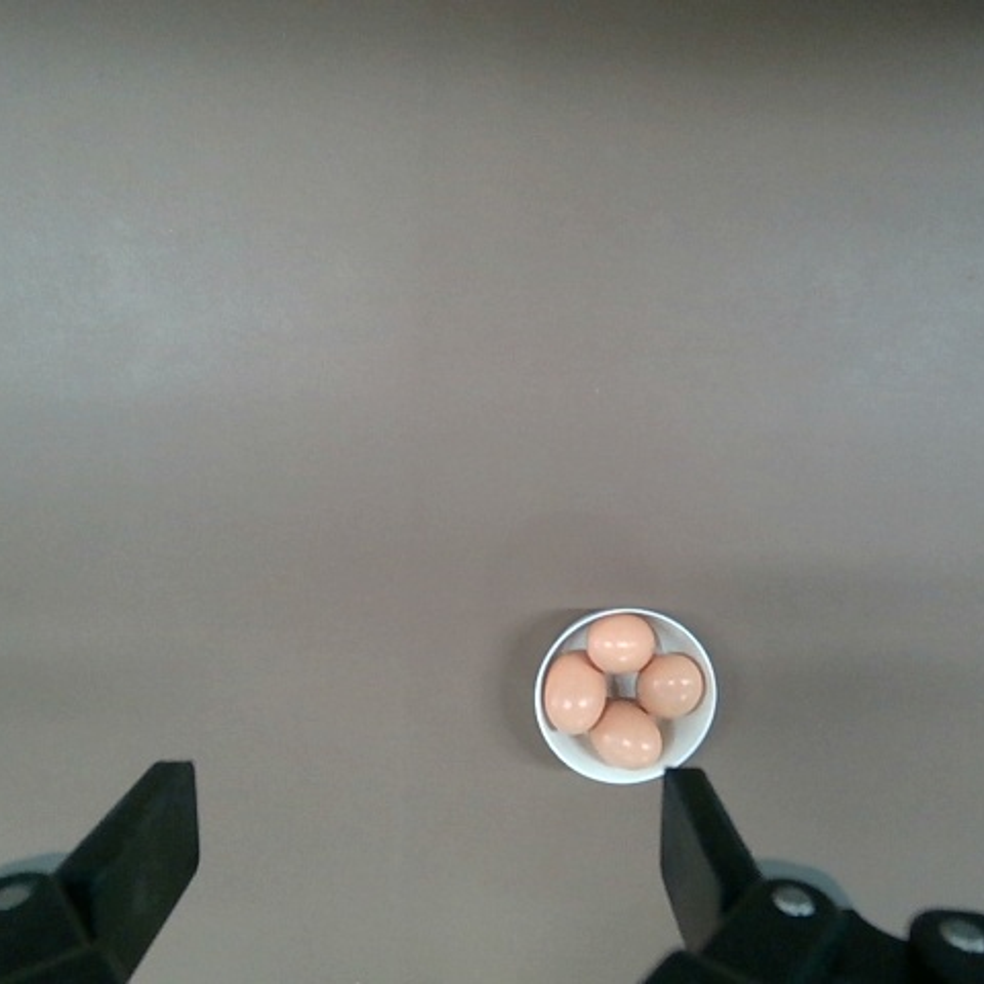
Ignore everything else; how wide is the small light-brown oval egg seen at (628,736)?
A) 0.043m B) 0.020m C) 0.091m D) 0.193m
A) 0.043m

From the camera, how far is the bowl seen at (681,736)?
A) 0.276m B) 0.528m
B) 0.528m

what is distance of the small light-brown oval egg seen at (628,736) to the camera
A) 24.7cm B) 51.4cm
B) 51.4cm

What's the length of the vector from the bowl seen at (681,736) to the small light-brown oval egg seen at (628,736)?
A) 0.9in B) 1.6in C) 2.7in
B) 1.6in

